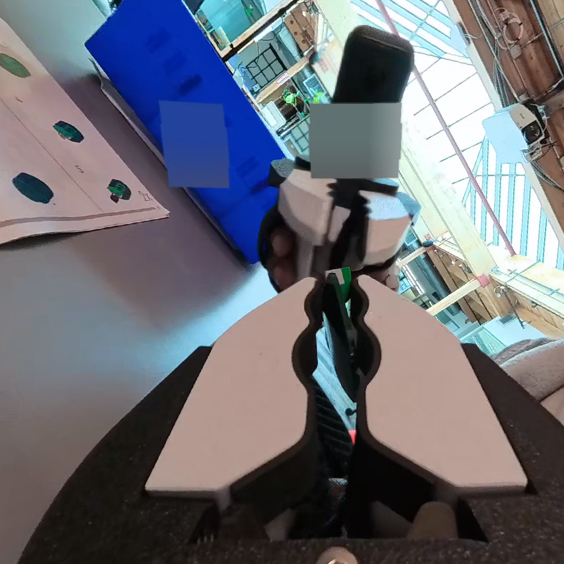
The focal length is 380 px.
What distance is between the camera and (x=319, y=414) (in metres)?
0.444

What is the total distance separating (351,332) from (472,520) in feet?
0.247

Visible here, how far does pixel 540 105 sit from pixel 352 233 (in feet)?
14.836

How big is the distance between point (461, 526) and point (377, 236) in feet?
0.402

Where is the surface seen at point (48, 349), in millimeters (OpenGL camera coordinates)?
(-88, -27, -162)

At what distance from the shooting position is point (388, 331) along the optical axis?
96 mm

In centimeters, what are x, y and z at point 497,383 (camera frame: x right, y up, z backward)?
(4.8, -2.2, -7.5)

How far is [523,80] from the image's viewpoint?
357.5 cm

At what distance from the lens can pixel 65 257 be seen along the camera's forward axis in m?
0.209

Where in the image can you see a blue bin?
(187, 108)

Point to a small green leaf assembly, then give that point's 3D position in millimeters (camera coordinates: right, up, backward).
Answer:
(346,284), at (23, -1, -128)

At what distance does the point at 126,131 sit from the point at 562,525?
0.454 metres

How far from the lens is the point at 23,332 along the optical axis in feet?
0.521

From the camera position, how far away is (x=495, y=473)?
0.058 m

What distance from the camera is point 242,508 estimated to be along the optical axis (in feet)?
0.195

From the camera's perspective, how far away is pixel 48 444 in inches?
5.34
